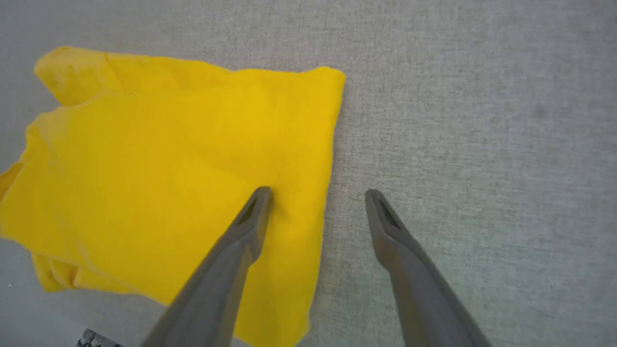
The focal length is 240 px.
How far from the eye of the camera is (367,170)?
0.111 meters

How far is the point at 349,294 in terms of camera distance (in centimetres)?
11.0

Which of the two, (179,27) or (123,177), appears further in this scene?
(179,27)

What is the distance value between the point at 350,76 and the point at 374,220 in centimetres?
7.2

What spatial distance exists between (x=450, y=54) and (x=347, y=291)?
0.119 metres

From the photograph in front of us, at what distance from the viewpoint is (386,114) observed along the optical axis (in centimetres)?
11.2

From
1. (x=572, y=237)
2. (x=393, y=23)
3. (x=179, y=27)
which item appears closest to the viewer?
(x=572, y=237)

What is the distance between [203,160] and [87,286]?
0.442 ft

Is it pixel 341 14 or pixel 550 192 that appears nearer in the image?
pixel 550 192

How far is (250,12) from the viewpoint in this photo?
0.144 m

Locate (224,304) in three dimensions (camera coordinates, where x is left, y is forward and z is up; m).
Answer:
(0.021, 0.060, -0.033)

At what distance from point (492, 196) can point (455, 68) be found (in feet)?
0.192

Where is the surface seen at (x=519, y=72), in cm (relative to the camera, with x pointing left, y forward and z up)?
(-9.0, 9.8, 4.4)

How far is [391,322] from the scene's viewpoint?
10.4 centimetres

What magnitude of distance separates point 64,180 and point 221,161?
116 mm

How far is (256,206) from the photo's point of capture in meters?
0.094

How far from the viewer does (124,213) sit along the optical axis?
0.137m

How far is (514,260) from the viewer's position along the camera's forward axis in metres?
0.092

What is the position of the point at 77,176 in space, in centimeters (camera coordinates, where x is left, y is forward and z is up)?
(14.6, 14.5, -0.1)

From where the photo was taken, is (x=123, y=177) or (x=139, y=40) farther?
(x=139, y=40)

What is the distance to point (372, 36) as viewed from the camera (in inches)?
4.68

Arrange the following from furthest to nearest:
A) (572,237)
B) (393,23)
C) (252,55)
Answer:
(252,55) → (393,23) → (572,237)

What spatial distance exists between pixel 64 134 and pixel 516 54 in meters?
0.253
